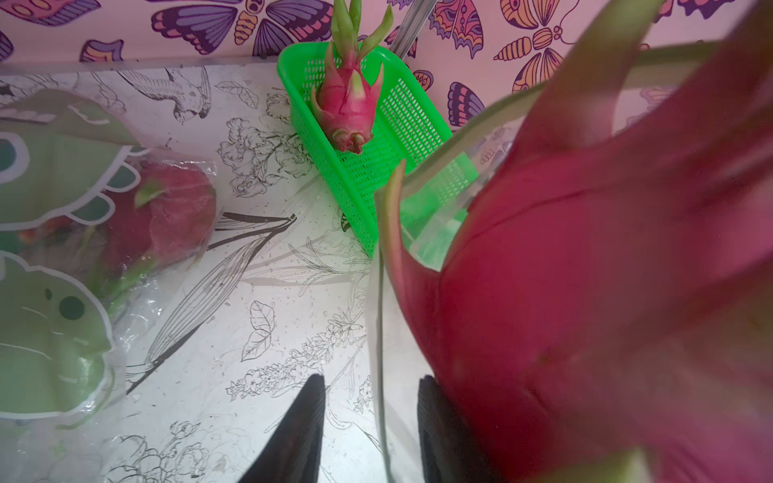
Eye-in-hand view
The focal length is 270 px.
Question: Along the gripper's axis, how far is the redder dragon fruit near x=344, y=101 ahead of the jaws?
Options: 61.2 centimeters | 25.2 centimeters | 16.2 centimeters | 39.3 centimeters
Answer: 39.3 centimeters

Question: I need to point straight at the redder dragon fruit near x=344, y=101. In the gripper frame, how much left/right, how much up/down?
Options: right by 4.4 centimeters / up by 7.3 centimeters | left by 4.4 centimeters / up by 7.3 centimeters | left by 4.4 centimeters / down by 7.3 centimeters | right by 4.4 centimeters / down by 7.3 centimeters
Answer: left by 4.4 centimeters / up by 7.3 centimeters

